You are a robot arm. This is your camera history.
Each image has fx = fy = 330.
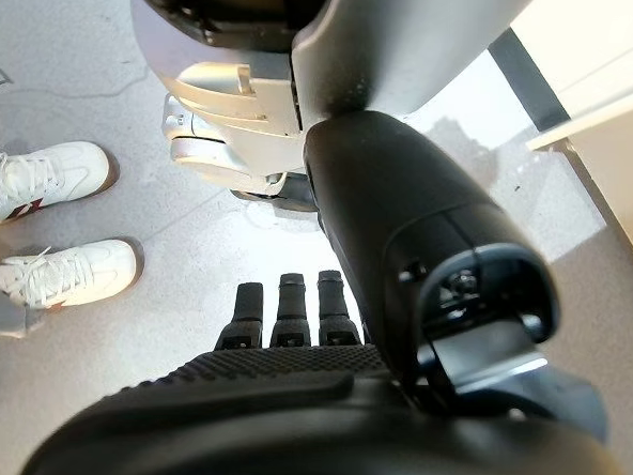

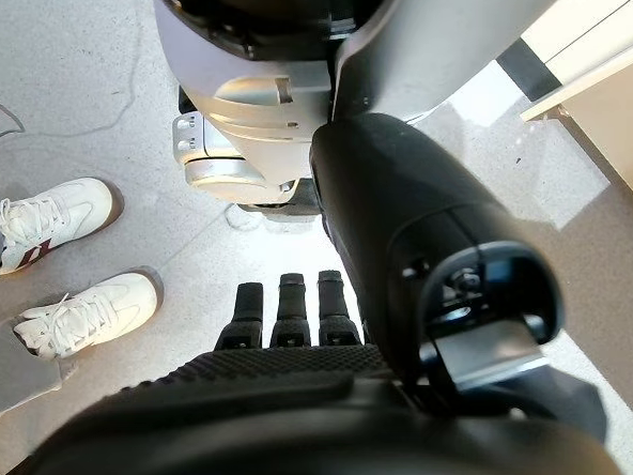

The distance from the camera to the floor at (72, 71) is 72 cm.
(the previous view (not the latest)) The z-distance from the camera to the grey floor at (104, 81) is 72 cm.
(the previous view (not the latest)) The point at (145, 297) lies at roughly 73 cm from the camera.
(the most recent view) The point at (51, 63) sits 72 cm from the camera.
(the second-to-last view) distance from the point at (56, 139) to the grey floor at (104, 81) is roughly 17 cm
